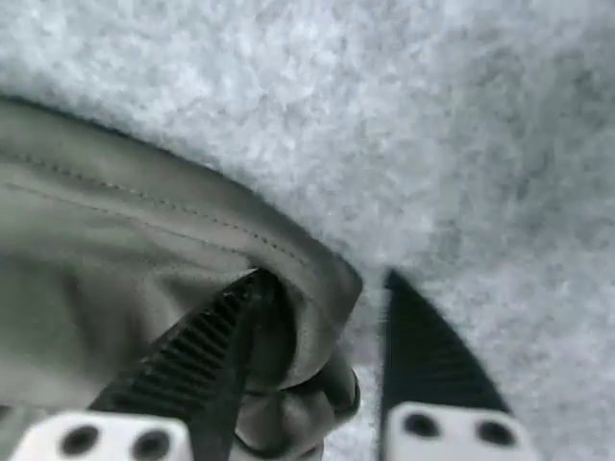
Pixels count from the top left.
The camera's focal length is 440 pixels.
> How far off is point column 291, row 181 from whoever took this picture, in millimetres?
107 millimetres.
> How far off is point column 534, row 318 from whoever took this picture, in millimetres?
130 millimetres.
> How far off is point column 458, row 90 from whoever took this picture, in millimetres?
88 millimetres.
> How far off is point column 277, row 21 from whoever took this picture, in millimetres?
83 millimetres.
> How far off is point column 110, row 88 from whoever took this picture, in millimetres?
96 millimetres.
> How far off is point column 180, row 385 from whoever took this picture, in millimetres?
86 millimetres.
